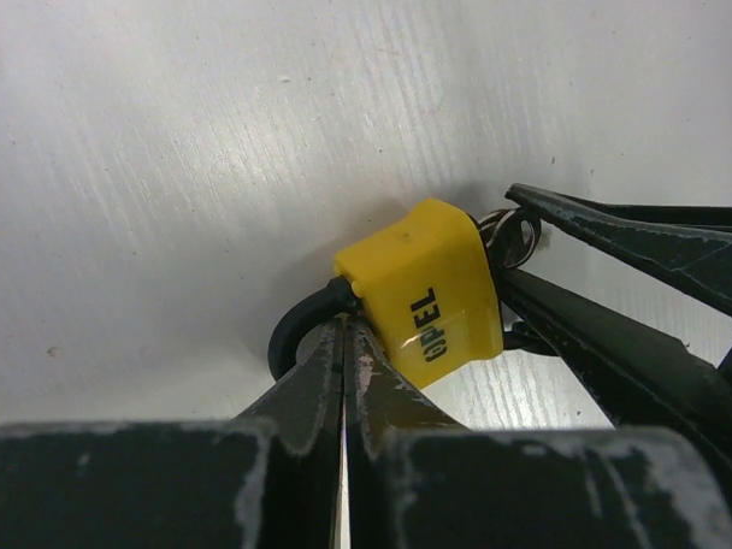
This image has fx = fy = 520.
The yellow plastic-cased padlock appears at a camera distance of 5.2 inches.
The real width of the yellow plastic-cased padlock is roughly 1.4 inches.
